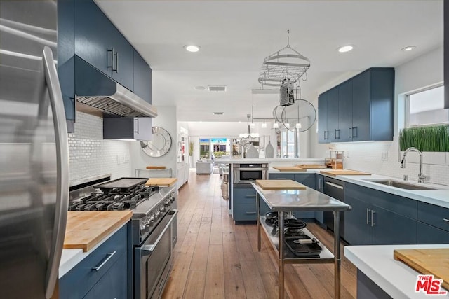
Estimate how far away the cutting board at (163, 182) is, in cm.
281.2
